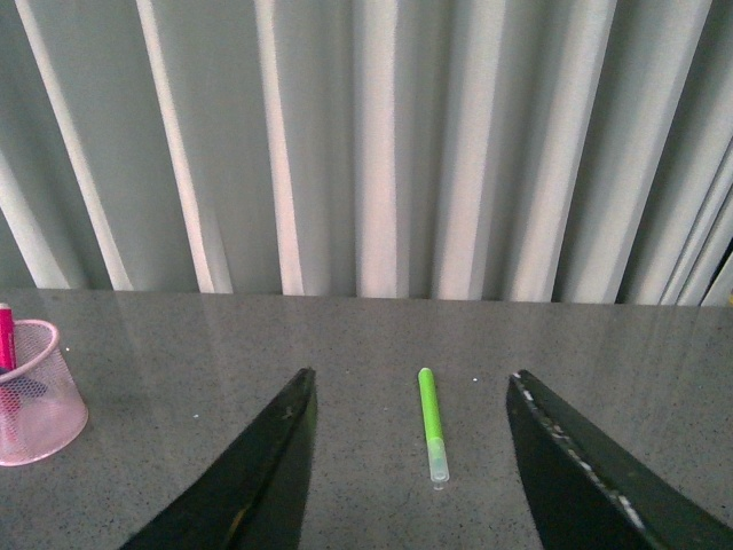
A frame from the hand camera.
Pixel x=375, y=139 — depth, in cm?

~54.9cm

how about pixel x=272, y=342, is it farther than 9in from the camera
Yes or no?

yes

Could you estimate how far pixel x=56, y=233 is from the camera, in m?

~0.650m

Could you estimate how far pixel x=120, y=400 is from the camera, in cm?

~47.4cm

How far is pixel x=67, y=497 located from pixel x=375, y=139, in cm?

~46.9cm

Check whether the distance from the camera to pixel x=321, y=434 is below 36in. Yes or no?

yes

